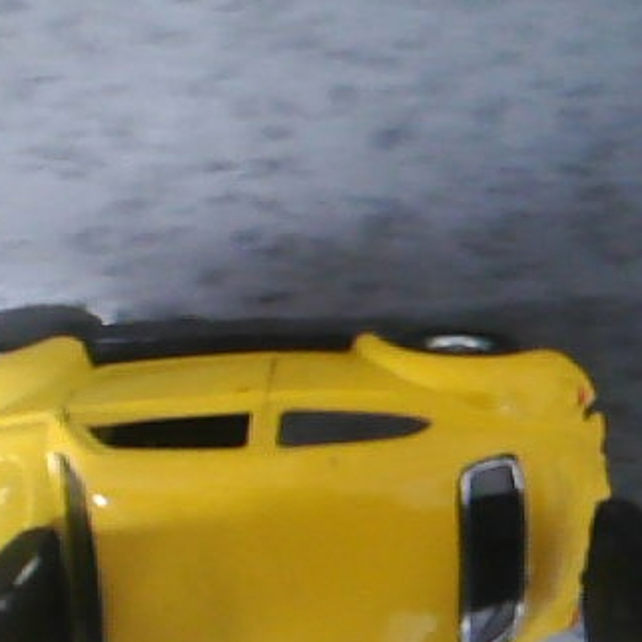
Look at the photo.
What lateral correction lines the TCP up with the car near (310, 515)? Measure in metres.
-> left by 0.004 meters
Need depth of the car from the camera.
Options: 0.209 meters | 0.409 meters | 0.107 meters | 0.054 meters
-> 0.107 meters
